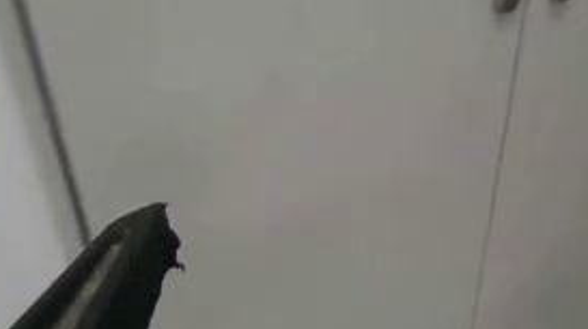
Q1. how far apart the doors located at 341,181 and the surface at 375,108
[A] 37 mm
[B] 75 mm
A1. [A] 37 mm

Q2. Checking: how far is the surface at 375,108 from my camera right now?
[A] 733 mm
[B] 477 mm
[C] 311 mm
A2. [C] 311 mm

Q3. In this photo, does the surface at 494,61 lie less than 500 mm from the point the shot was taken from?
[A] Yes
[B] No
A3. [A] Yes

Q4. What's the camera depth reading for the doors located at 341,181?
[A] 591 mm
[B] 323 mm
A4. [B] 323 mm

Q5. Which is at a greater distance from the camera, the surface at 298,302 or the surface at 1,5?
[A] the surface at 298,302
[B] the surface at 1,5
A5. [A] the surface at 298,302

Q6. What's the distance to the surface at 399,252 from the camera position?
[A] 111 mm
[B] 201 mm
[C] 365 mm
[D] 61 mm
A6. [C] 365 mm

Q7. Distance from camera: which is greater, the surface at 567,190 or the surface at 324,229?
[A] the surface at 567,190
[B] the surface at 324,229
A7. [A] the surface at 567,190

